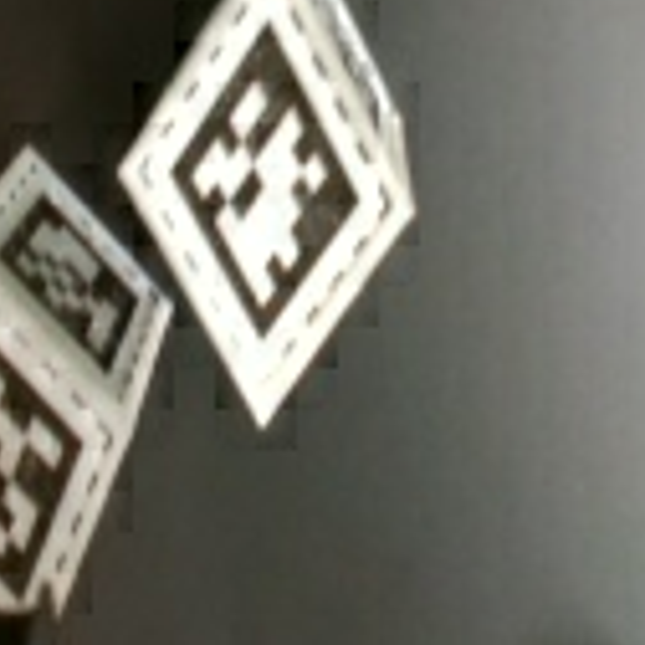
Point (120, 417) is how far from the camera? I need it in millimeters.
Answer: Maybe 125 mm.
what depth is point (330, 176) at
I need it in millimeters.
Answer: About 116 mm.
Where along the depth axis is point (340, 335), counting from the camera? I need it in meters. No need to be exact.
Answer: 0.15 m, roughly.
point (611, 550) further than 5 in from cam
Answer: Yes.
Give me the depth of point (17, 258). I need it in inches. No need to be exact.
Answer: Depth: 5 in.
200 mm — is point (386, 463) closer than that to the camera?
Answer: Yes.
